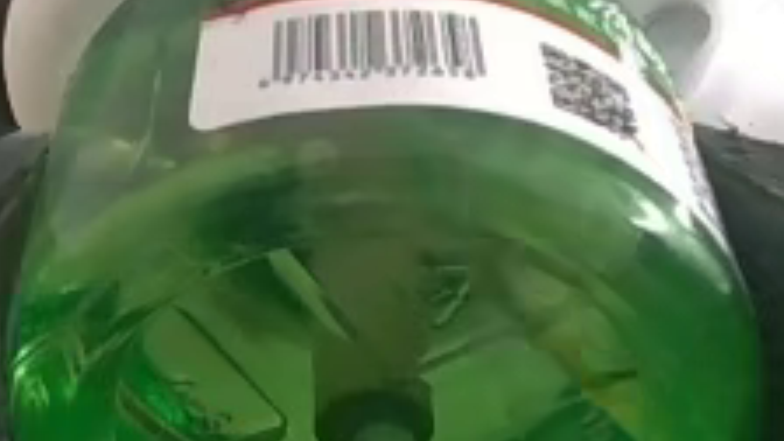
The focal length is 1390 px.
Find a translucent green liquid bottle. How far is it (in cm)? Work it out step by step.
Pixel: (390, 348)
Edge pixels: (22, 283), (736, 283)
Apparent span = 736 − 22 = 714 px
Actual span ≈ 3.8 cm
Distance from the camera = focal length × actual span / apparent span = 1390 × 3.8 / 714 = 7.4 cm
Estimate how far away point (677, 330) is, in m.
0.074
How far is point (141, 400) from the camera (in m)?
0.079
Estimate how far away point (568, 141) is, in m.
0.071
